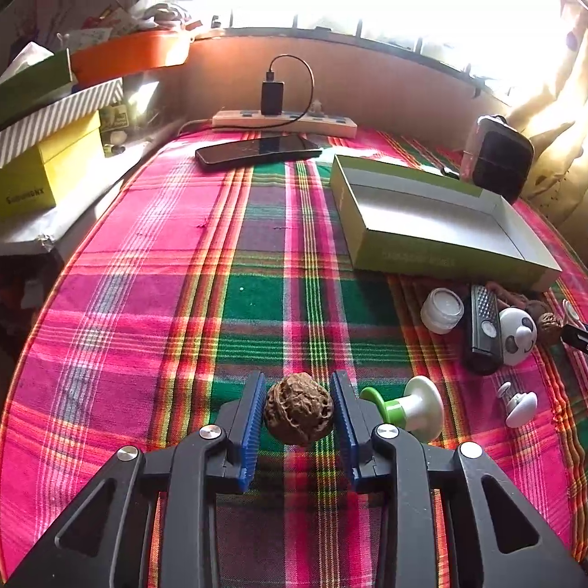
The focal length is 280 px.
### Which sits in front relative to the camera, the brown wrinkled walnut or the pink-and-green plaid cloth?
the brown wrinkled walnut

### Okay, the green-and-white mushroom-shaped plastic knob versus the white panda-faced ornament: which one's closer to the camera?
the green-and-white mushroom-shaped plastic knob

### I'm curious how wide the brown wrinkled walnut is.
approximately 2.8 cm

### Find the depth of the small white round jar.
approximately 16.1 cm

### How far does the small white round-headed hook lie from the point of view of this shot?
approximately 11.9 cm

